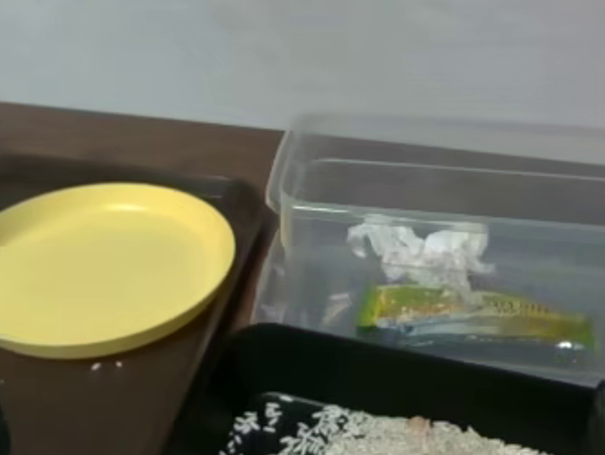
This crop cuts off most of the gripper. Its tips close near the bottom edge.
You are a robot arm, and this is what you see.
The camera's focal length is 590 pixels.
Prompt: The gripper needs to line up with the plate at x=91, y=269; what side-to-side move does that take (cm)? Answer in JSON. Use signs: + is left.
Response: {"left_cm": 13.3}

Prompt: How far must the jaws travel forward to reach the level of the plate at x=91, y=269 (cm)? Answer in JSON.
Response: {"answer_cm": 27.8}

